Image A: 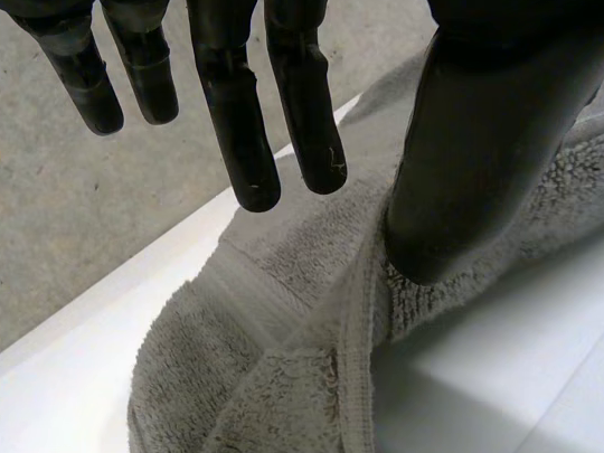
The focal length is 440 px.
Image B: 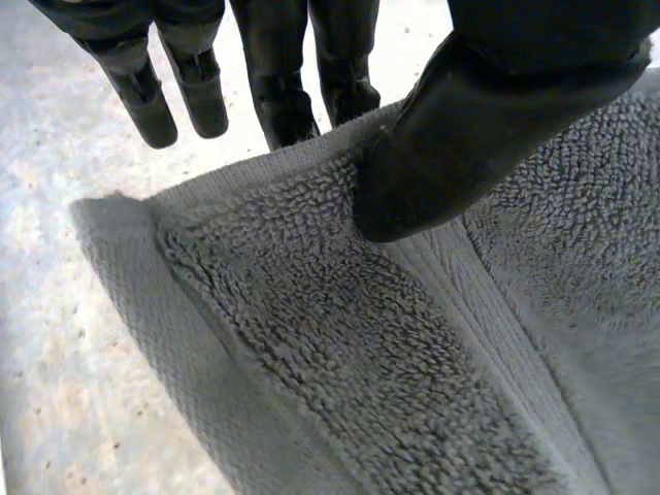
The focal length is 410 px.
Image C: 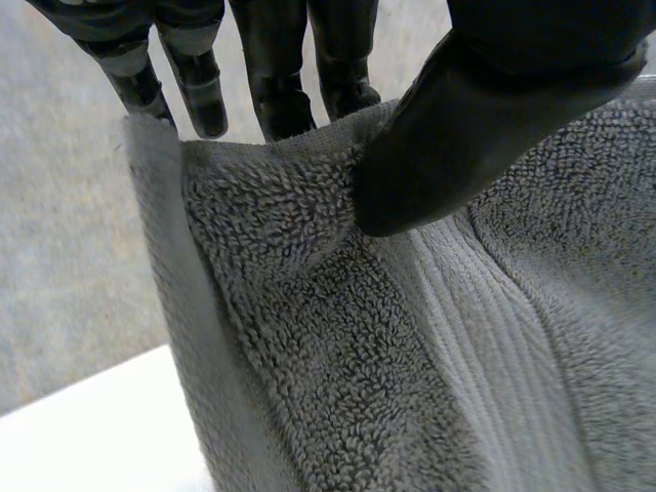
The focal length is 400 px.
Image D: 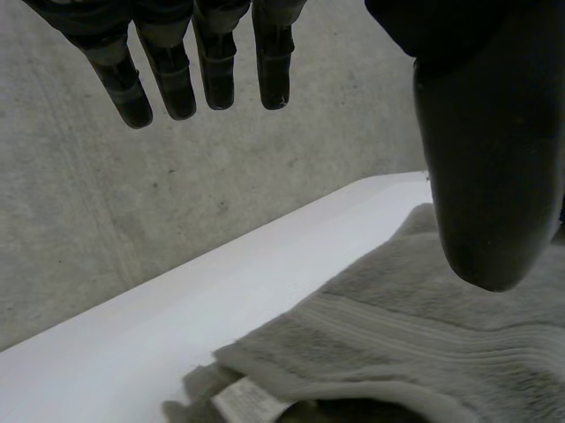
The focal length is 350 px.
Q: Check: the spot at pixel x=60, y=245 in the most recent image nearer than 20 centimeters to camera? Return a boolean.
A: False
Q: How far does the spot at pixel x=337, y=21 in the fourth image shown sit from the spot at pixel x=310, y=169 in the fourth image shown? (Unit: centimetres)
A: Looks like 33.1 centimeters.
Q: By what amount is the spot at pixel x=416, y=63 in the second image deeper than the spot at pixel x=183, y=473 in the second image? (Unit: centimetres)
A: Depth difference is 35.7 centimeters.
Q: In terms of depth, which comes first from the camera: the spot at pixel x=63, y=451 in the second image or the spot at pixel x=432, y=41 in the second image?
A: Looks like the spot at pixel x=63, y=451 in the second image.
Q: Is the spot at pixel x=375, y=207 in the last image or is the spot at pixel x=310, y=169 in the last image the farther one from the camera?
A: My answer is the spot at pixel x=310, y=169 in the last image.
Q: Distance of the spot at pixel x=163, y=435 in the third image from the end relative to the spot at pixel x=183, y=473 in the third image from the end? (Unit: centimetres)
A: Approximately 4.9 centimeters.
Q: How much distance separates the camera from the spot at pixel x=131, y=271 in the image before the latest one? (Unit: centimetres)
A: Its depth is about 54.8 centimeters.
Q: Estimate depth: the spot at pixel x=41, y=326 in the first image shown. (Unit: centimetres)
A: The depth is 51.7 centimeters.
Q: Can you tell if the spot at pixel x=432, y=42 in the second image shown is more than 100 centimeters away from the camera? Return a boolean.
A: False
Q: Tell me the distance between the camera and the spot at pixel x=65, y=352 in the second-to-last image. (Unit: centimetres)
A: About 51.9 centimeters.
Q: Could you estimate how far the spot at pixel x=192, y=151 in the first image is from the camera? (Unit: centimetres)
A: Maybe 61.3 centimeters.
